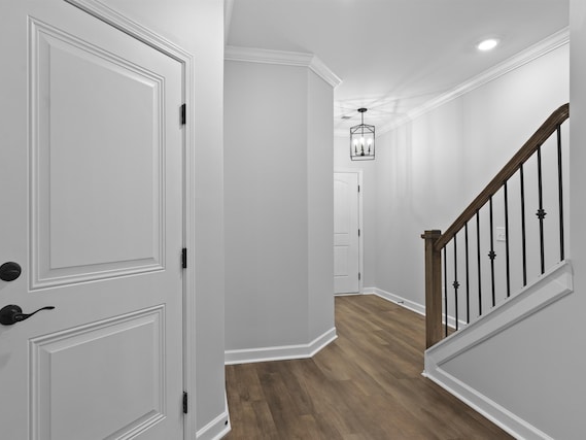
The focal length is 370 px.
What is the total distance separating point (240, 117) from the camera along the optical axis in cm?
318

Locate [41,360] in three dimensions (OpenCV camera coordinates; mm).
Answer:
(-869, 484, 1257)

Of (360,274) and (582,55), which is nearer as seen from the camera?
(582,55)

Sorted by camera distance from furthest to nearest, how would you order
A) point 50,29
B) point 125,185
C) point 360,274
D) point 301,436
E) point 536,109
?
point 360,274, point 536,109, point 301,436, point 125,185, point 50,29

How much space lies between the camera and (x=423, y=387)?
2.67 metres

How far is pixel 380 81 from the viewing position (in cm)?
407

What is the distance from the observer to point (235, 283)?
3.20 meters

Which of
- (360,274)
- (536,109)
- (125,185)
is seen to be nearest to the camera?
(125,185)

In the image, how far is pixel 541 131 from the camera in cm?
206

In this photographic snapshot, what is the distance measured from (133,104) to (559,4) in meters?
2.93

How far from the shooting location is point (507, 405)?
2.15 meters

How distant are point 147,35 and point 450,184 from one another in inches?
145

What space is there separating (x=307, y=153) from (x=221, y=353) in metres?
1.94

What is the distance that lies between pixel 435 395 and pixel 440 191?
8.56 ft

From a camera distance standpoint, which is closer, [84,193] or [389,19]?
[84,193]

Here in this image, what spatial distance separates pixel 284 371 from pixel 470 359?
54.0 inches

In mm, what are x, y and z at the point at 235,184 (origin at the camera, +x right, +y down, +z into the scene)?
(-500, -302, 3186)

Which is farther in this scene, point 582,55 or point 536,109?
point 536,109

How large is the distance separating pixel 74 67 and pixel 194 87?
2.03ft

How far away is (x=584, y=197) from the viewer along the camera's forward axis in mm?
1707

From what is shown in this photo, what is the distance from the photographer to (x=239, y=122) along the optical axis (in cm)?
318

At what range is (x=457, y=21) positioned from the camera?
2841mm

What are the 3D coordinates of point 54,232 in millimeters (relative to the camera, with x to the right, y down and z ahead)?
(-853, 44, 1298)
